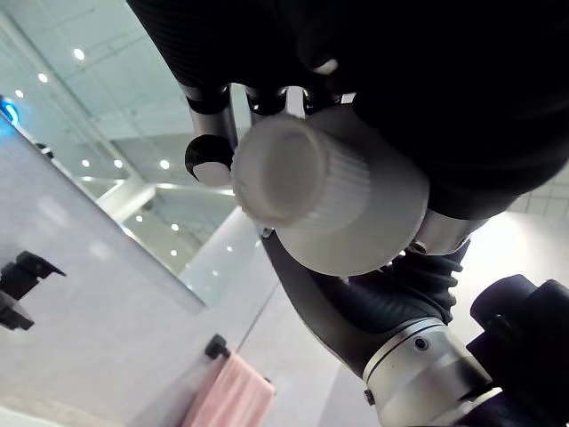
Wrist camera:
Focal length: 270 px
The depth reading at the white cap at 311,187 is 2.6 in.
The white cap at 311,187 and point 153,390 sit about 29.4 in from each other.
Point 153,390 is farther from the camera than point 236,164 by 21.4 in.
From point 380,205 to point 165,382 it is 29.9 in.
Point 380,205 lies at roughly 2.8 in from the camera.
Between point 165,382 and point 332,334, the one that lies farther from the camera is point 165,382.
